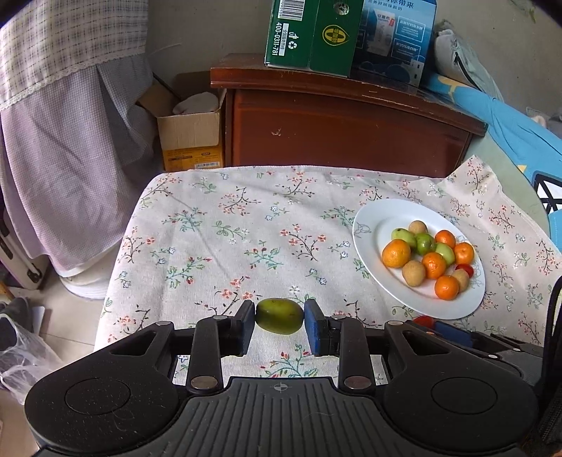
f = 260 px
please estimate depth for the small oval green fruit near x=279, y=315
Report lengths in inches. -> 5.4
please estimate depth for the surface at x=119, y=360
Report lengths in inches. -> 2.4
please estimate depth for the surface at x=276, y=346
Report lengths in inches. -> 8.3
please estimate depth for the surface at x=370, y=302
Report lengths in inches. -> 10.0
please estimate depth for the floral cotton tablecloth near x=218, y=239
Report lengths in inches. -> 11.6
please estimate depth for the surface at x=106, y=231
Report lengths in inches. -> 18.0
